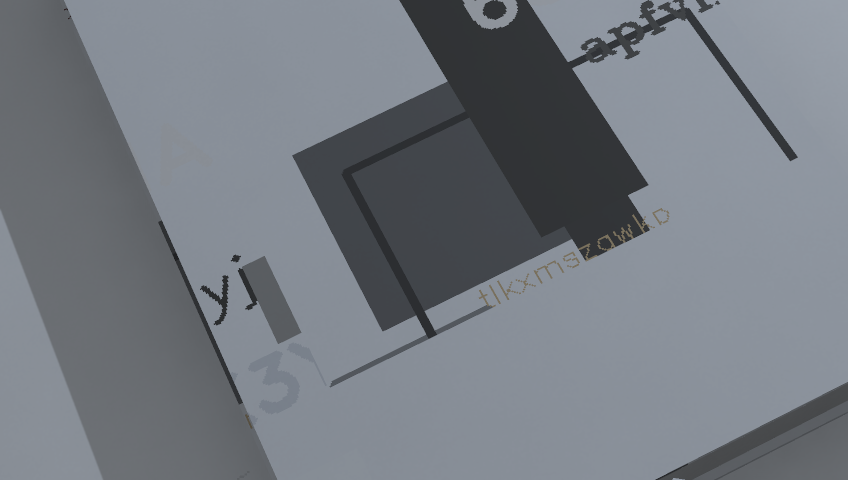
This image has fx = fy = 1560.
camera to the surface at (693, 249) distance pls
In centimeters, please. The z-distance from the camera to the surface at (693, 249) is 31.6 cm.
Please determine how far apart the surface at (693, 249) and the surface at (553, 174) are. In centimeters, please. Taking depth into account, the surface at (693, 249) and the surface at (553, 174) are 3.4 cm apart.
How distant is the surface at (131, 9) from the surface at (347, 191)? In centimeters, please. The straight-line distance between the surface at (347, 191) and the surface at (131, 9) is 7.6 cm.
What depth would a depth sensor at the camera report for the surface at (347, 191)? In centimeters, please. Looking through the camera, the surface at (347, 191) is about 33.4 cm away.
